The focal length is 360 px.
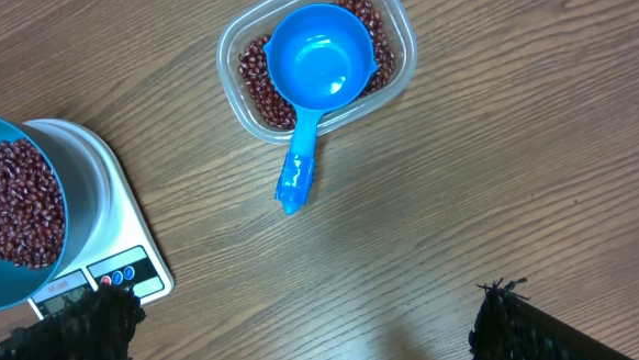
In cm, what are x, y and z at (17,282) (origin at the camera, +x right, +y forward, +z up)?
(-28.0, 31.9, -9.5)

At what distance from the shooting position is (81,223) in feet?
0.996

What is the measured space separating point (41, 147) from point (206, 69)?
16.5 centimetres

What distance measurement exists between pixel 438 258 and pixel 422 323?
73 millimetres

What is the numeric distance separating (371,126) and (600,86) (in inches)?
8.97

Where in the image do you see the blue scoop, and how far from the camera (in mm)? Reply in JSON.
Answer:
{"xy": [318, 64], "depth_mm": 326}

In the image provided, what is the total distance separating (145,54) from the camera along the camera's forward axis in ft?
1.196

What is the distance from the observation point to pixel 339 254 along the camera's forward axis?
38.0 cm

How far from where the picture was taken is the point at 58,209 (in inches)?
12.67

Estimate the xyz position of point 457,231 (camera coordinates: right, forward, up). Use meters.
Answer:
(0.143, 0.374, -0.053)

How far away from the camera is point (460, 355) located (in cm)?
38.7

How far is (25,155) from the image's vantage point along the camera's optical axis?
0.325m

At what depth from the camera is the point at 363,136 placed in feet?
1.205

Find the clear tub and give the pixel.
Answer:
[399, 60]

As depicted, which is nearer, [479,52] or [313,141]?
[313,141]

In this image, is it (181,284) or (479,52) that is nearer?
(479,52)

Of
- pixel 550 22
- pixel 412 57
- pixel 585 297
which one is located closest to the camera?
pixel 412 57

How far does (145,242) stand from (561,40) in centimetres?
46.5

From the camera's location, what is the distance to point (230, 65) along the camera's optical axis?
296mm
